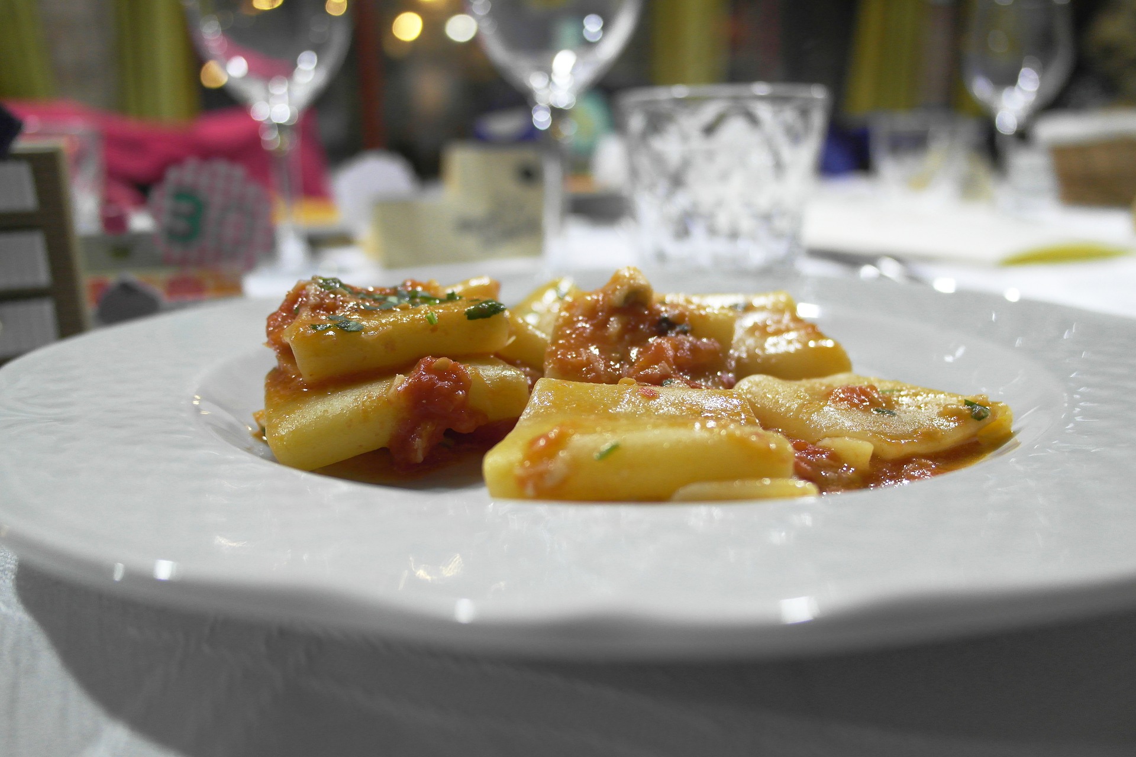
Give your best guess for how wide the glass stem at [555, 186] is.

0.8 centimeters

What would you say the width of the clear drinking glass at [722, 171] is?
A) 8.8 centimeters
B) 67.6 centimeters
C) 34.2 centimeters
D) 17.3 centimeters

A

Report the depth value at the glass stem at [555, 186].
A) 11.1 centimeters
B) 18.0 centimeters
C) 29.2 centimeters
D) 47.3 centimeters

D

